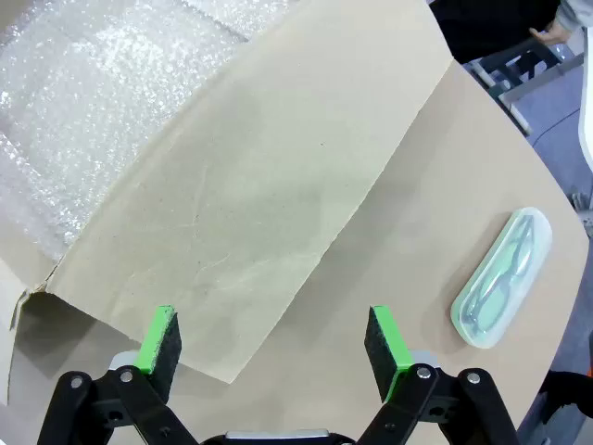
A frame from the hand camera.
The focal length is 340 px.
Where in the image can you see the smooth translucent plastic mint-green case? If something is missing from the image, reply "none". (x=502, y=279)
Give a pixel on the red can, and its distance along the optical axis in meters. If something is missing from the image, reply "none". none
